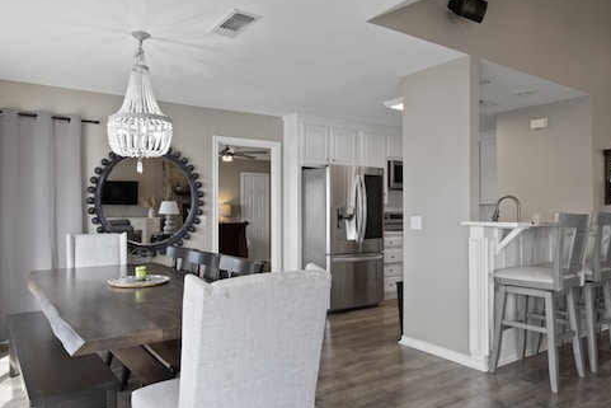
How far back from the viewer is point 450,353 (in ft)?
11.4

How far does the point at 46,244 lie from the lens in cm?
384

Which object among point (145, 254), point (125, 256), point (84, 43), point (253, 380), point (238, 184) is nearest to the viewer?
point (253, 380)

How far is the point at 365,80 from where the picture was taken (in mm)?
4025

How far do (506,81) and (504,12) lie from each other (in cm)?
59

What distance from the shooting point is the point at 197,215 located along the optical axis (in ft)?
15.6

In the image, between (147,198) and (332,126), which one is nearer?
(147,198)

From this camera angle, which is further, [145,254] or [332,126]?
[332,126]

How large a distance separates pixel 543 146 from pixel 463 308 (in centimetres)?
252

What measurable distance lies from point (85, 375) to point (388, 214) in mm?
4472

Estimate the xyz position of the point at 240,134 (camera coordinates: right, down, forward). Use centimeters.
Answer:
(-74, -79, 511)

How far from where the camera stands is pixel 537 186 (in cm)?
500

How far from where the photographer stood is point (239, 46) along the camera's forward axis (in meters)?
3.22

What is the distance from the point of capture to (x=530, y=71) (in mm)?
4029

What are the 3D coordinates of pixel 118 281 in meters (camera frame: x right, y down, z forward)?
(-1.06, 0.44, 2.48)

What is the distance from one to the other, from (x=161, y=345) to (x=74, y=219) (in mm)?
2273

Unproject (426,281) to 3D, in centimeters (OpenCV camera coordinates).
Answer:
(99, 64, 371)

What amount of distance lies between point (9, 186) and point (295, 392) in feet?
11.2

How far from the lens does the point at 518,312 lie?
3495 millimetres

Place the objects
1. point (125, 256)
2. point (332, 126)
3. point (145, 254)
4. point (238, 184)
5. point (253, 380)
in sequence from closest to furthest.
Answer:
1. point (253, 380)
2. point (125, 256)
3. point (145, 254)
4. point (332, 126)
5. point (238, 184)

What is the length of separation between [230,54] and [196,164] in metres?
1.69

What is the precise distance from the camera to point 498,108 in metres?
5.16

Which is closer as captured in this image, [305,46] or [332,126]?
[305,46]
